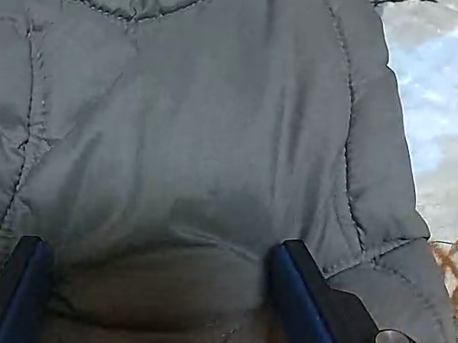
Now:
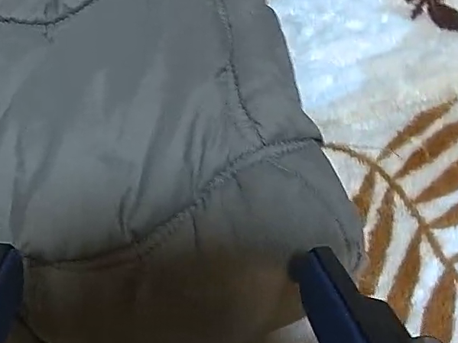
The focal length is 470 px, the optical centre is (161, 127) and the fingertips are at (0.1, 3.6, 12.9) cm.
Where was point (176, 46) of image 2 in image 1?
[290, 88]
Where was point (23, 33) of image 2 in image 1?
[98, 23]
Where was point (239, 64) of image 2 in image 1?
[357, 128]
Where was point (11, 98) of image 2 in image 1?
[73, 108]
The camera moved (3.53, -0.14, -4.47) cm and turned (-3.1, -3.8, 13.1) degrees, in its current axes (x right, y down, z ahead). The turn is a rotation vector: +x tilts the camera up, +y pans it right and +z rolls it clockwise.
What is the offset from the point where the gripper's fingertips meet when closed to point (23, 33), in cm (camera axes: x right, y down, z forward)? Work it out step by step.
Same point in image 1: (98, 23)
Lens distortion: small
With the camera's turn undone = (98, 23) rotated by (3.1, 3.8, -13.1) degrees = (104, 11)
Parallax in x = 104 - 23 = 81 px
Pixels from centre = 104 - 161 = -57 px
Depth = (focal length * move right - pixels from centre * move ahead) / parallax = (470 * 3.53 - (-57) * (-4.47)) / 81 = (1659.1 - 254.79) / 81 = 1404.31 / 81 = 17.3 cm
Right of the camera: about -5.3 cm
Down from the camera: about -3.6 cm
From the fingertips = (right, down, depth) - fingertips = (-5.3, -3.6, 17.3) - (0.1, 3.6, 12.9) = (-5.4, -7.2, 4.4) cm
Between the fingers? no
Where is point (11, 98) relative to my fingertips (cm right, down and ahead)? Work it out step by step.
Same point in image 1: (73, 108)
Lens distortion: small
With the camera's turn undone = (73, 108) rotated by (3.1, 3.8, -13.1) degrees = (100, 100)
Parallax in x = 100 - 11 = 89 px
Pixels from centre = 100 - 161 = -61 px
Depth = (focal length * move right - pixels from centre * move ahead) / parallax = (470 * 3.53 - (-61) * (-4.47)) / 89 = (1659.1 - 272.67) / 89 = 1386.43 / 89 = 15.6 cm
Right of the camera: about -5.2 cm
Down from the camera: about -1.0 cm
From the fingertips = (right, down, depth) - fingertips = (-5.2, -1.0, 15.6) - (0.1, 3.6, 12.9) = (-5.3, -4.6, 2.7) cm
Between the fingers? no
